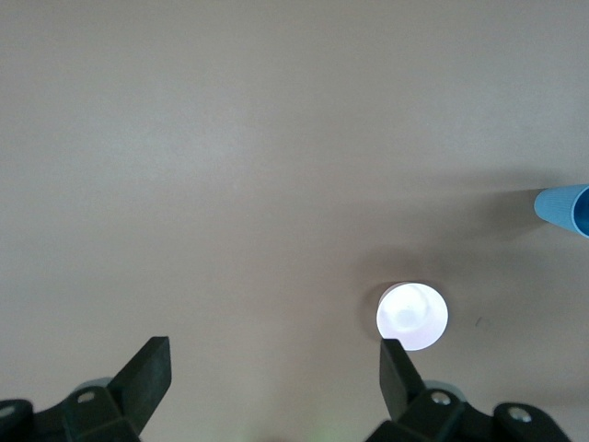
What is the depth value of pixel x=252, y=314, in inches?
Estimated at 25.3 inches.
What is the depth value of pixel x=164, y=329, in inches?
Estimated at 25.7 inches.
What is the depth value of pixel x=160, y=179, in inches?
Estimated at 24.0 inches.
